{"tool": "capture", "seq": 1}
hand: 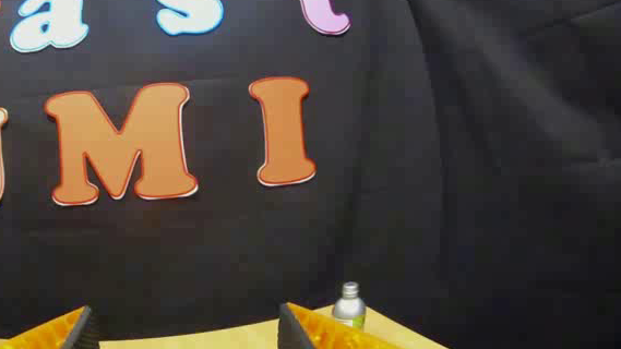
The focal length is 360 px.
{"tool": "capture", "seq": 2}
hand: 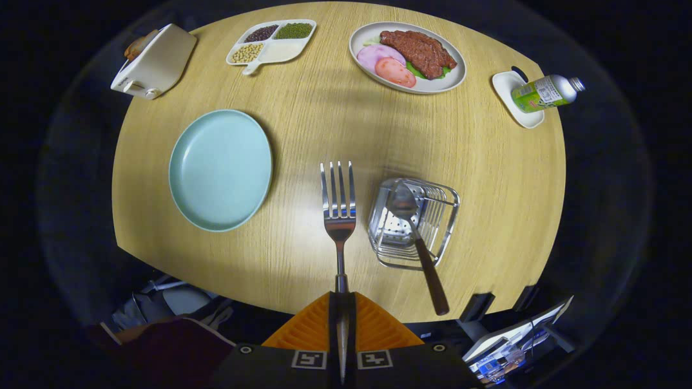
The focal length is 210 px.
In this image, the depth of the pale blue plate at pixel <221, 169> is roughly two hundred ninety-six millimetres.
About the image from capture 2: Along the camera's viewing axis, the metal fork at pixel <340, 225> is one hundred fifty-four millimetres out.
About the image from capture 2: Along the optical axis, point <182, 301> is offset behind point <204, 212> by two hundred ninety-three millimetres.
